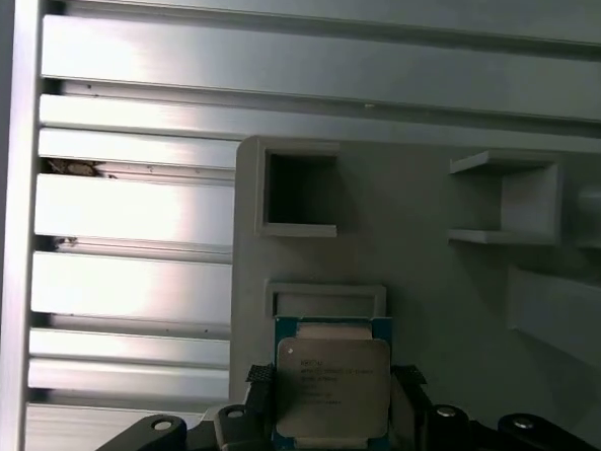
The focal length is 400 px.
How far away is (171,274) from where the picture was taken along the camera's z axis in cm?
20.7

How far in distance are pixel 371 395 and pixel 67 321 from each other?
0.530 feet

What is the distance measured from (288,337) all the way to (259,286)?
5.9cm

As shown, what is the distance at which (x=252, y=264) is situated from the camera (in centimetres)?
20.0

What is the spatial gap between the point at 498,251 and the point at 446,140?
0.06 m

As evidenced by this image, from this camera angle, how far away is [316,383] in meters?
0.14

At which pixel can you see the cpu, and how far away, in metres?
(332,393), 0.143 metres

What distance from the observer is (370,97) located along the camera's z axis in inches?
8.07

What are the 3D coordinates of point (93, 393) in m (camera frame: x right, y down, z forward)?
(-0.108, 0.088, 0.210)

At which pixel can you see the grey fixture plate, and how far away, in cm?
[432,283], 20.2 cm

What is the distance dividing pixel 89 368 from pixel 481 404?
0.674 feet

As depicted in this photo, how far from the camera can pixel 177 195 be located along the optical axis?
205 mm

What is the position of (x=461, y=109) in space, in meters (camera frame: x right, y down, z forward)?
(0.084, -0.060, 0.206)

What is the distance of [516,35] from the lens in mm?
205

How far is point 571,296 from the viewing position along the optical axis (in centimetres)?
15.9

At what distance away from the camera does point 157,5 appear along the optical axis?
202 millimetres
